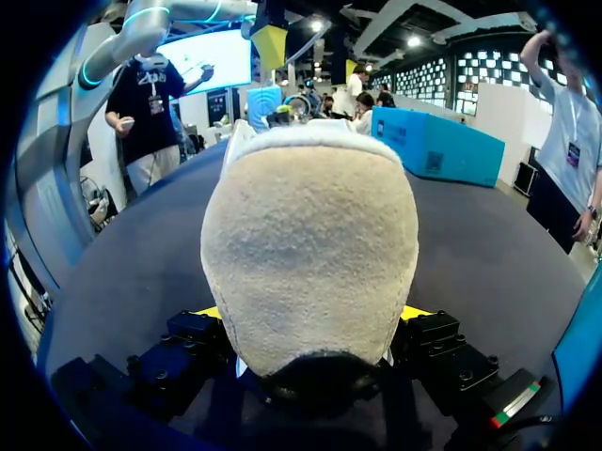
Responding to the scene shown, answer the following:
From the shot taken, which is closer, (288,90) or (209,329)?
(209,329)

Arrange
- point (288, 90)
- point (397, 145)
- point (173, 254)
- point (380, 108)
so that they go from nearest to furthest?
point (173, 254)
point (397, 145)
point (380, 108)
point (288, 90)

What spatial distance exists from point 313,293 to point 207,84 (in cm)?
205.6

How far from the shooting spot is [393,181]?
0.055 metres

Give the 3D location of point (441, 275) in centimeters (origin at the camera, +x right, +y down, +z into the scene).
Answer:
(12.1, 4.3, 15.7)

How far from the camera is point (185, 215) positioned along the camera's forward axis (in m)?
0.245

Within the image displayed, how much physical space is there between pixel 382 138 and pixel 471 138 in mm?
285

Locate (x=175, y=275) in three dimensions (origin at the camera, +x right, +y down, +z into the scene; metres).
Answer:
(-0.134, 0.043, 0.154)

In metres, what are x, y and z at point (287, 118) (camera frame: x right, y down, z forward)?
(-0.357, -1.493, 2.317)

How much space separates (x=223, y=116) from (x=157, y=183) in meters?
4.573

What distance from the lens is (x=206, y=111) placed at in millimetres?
3528

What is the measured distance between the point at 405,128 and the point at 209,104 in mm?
5045

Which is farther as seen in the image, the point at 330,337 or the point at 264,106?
the point at 264,106

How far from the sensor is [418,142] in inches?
13.66

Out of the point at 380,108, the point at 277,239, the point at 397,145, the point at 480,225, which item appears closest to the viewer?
the point at 277,239

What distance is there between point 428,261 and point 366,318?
15.2 centimetres

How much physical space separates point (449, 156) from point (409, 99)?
249.08 inches

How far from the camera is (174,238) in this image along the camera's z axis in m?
0.202

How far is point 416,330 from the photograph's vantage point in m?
0.064

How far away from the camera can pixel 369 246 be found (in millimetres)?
53

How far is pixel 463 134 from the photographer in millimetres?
306

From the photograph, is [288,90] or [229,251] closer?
[229,251]

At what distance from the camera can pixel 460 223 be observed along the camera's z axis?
231mm
